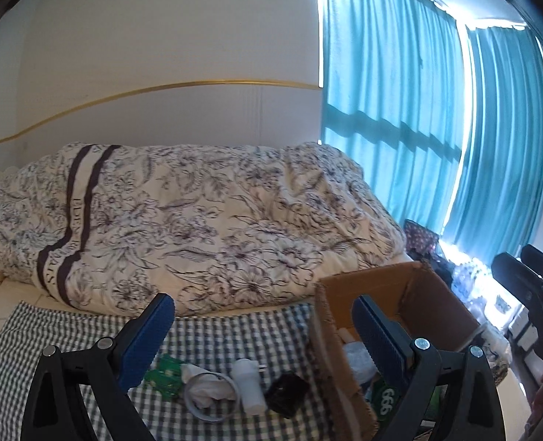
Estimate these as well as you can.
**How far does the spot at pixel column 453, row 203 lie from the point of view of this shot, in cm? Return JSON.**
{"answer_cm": 168.4}

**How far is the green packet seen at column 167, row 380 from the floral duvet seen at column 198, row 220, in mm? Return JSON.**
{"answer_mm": 405}

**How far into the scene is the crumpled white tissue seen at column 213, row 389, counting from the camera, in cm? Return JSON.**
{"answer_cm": 25.2}

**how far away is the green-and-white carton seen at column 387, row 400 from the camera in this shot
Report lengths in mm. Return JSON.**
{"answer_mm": 198}

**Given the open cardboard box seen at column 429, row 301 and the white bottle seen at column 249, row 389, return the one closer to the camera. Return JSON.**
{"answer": "white bottle"}

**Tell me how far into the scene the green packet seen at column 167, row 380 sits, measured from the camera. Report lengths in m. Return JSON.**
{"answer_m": 0.277}

